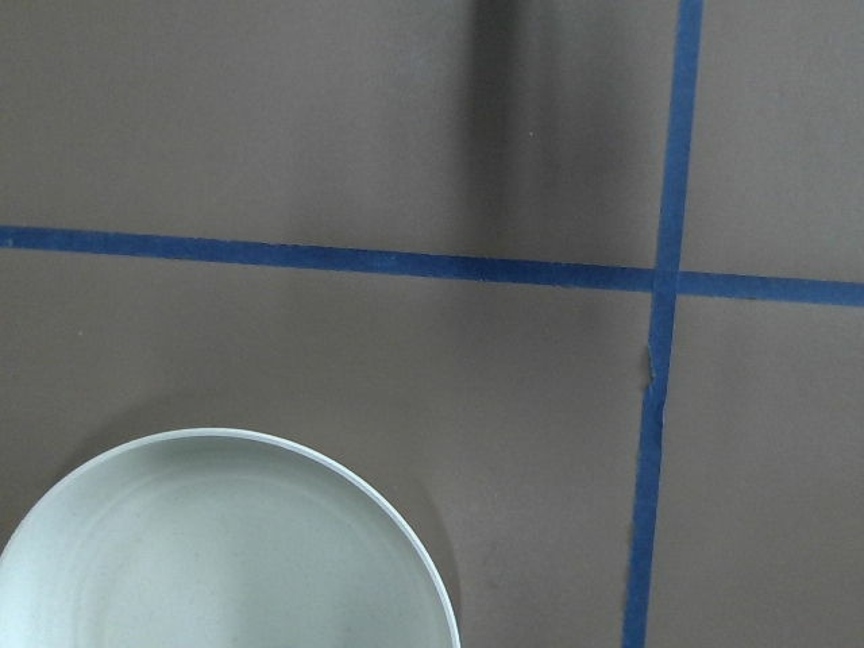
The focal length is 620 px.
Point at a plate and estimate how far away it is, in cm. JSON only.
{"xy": [191, 539], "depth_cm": 27.7}
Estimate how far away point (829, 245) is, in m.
0.26
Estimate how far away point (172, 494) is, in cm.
27.3
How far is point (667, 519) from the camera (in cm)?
27.2
